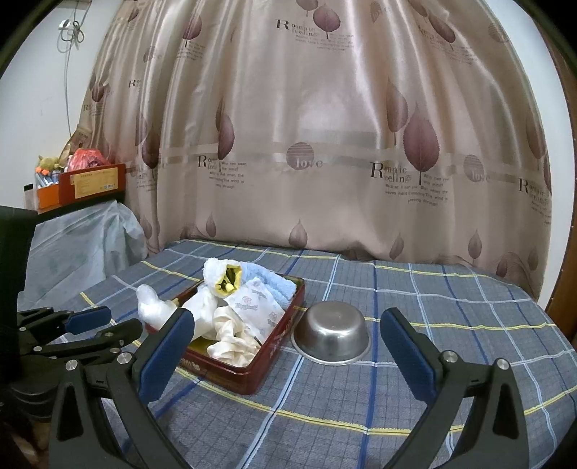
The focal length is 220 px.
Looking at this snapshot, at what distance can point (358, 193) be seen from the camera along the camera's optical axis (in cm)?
55.3

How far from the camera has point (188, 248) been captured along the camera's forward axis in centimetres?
65.8

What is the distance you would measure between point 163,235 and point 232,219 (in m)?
0.278

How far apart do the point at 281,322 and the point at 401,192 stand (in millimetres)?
418

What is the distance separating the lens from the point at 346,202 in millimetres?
569

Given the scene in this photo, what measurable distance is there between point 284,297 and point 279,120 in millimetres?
462

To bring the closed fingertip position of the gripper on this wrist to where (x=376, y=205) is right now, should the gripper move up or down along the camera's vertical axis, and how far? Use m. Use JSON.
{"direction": "up", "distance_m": 0.139}

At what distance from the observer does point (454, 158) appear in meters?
0.422

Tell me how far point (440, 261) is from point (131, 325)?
2.241ft

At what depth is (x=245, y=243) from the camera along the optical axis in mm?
689

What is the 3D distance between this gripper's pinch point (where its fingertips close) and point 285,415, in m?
0.157

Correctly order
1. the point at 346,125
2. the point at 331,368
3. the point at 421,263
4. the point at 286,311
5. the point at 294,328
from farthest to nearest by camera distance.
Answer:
the point at 421,263 → the point at 346,125 → the point at 294,328 → the point at 286,311 → the point at 331,368

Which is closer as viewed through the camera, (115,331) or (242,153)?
(115,331)

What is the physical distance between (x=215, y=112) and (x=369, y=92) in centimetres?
46.7

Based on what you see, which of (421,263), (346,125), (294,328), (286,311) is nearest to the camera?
(286,311)

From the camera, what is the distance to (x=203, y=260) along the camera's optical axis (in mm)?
578

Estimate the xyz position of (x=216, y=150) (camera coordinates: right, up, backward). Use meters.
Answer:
(-0.224, 0.297, -0.630)

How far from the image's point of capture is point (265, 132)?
555 mm

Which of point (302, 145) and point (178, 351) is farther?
point (302, 145)

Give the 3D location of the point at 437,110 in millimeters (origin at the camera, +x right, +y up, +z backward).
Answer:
(356, 319, -364)

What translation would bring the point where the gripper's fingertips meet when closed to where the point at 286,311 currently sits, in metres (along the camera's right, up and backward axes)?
(-0.002, -0.058, -0.177)

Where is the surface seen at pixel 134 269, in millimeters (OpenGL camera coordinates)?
(-414, -66, -498)

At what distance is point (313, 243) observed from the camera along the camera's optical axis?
2.045 feet

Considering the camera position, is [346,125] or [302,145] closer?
[346,125]

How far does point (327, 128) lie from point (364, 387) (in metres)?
0.567

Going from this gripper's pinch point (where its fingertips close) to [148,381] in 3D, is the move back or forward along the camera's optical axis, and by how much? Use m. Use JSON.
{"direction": "back", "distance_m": 0.072}

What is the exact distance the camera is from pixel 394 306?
1.286 ft
